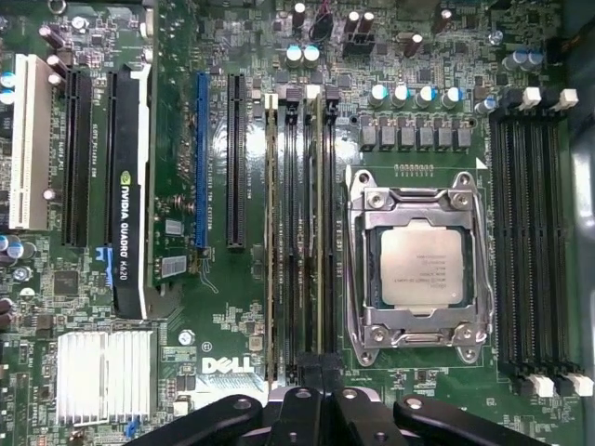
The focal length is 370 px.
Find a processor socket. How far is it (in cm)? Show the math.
Pixel: (415, 270)
Opposite edges: (344, 266), (486, 262)
Span in the image = sqrt((486 - 344)**2 + (266 - 262)**2) = 142 px
Physical span ~ 7.7 cm
Depth = focal length * physical span / span in the image = 370 * 7.7 / 142 = 20.1 cm
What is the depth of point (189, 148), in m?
0.167
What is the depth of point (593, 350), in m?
0.193
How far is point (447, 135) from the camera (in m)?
0.197
